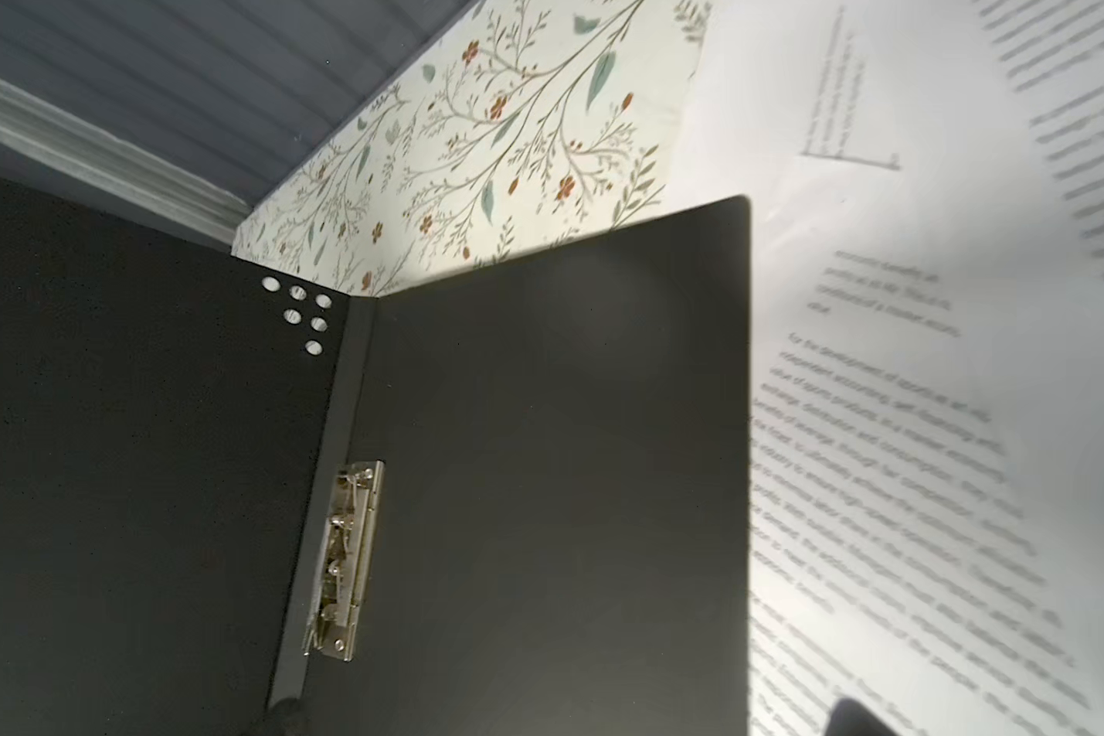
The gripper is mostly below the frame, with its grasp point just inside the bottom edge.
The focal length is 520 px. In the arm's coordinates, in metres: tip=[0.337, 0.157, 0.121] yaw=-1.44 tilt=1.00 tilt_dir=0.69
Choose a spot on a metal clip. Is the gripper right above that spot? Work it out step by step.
Metal clip: at (357, 484)
Going straight down, the gripper lands at: (772, 676)
Gap right in the image ≈ -0.239 m
Gap up in the image ≈ 0.093 m
Image right, in the arm's axes = (cos(yaw), sin(yaw)) = (cos(-1.44), sin(-1.44)) = (0.130, -0.991)
Image up, in the arm's axes = (-sin(yaw), cos(yaw)) = (0.991, 0.130)
Move = gap right × image right + gap up × image up = -0.239 × (0.130, -0.991) + 0.093 × (0.991, 0.130) = (0.061, 0.249) m
New position = tip + move = (0.337, 0.157) + (0.061, 0.249) = (0.398, 0.406) m
Length of the move = √(0.061² + 0.249²) = 0.256 m
Lined up (within 0.02 m)? 0.256 ≥ 0.02, so no
